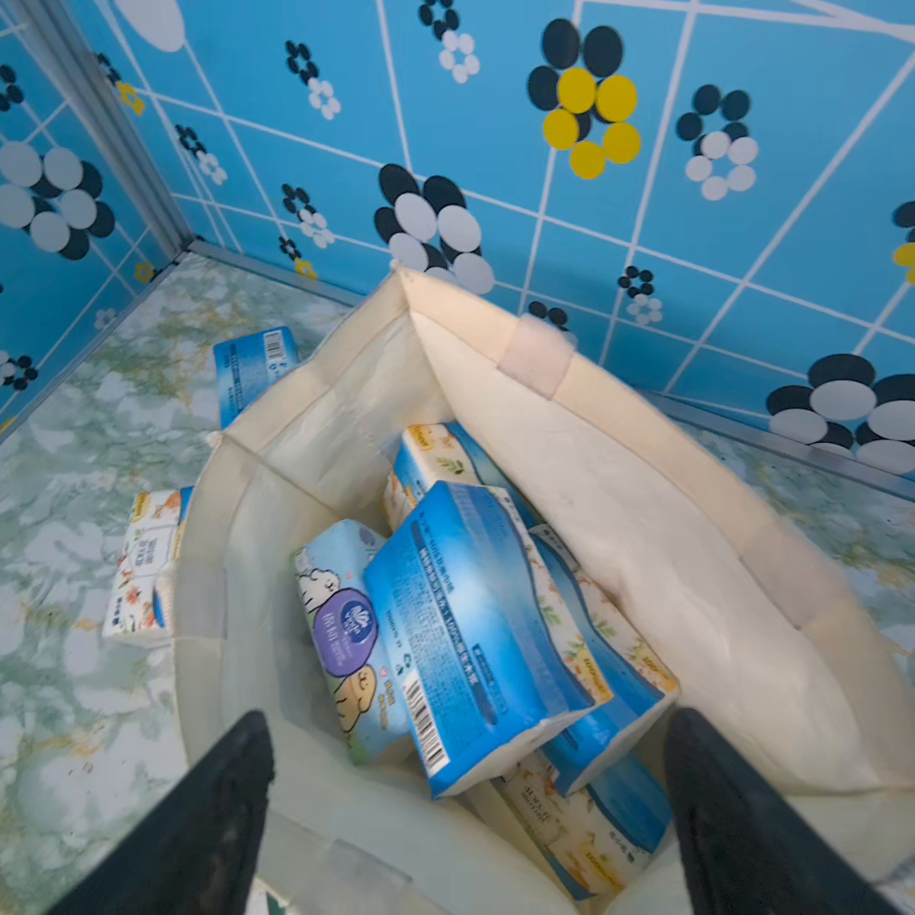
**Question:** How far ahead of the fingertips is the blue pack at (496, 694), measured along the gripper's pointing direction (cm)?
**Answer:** 10.9cm

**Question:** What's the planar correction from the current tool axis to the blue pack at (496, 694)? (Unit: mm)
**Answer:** right by 18mm / down by 121mm

